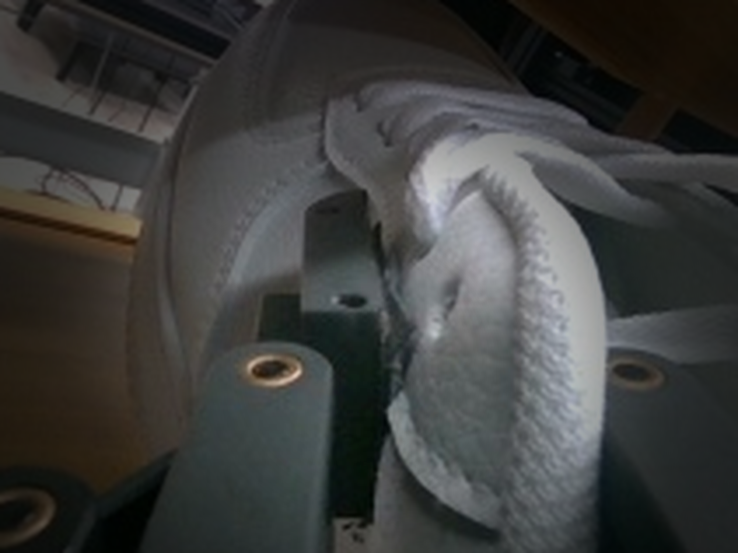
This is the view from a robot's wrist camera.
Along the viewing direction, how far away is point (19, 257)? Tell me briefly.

Around 27.6 centimetres.

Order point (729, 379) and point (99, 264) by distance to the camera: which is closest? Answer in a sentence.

Point (729, 379) sits closer.

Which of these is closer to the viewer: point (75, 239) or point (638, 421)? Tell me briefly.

Point (638, 421), I think.

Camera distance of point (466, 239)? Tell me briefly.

Approximately 9.6 centimetres.

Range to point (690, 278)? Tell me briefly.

11.9 centimetres.

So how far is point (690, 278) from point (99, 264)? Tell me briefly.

Roughly 24.2 centimetres in a straight line.

